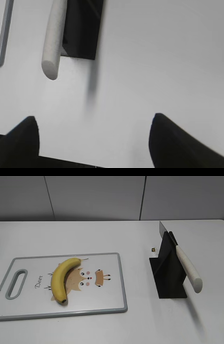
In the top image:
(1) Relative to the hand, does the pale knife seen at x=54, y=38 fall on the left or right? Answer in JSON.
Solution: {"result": "left"}
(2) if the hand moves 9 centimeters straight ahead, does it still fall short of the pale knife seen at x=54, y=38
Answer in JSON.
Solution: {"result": true}
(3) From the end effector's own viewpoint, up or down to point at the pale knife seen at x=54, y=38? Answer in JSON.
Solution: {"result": "up"}
